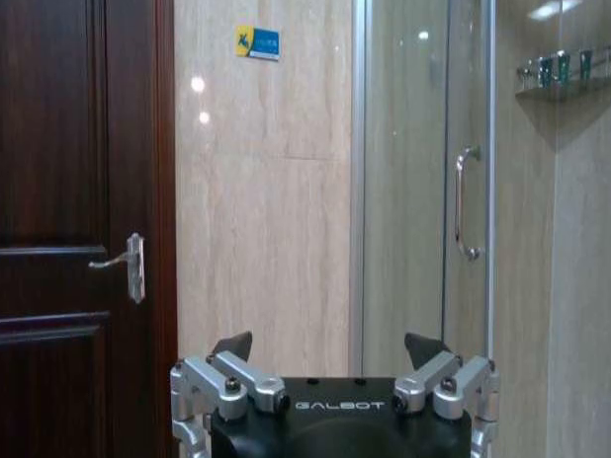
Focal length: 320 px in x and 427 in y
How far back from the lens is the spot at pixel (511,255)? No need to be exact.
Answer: About 45 inches.
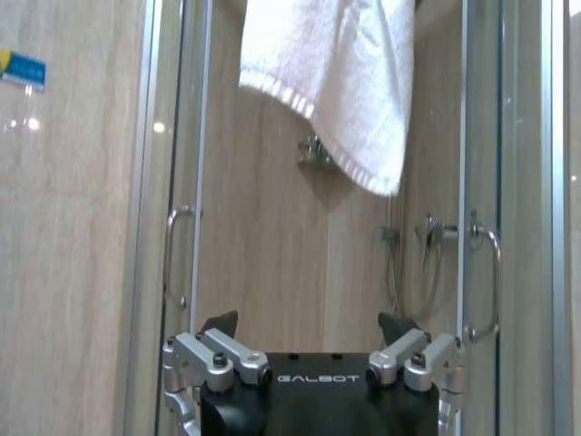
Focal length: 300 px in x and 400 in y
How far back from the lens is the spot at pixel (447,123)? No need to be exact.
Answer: About 38 inches.
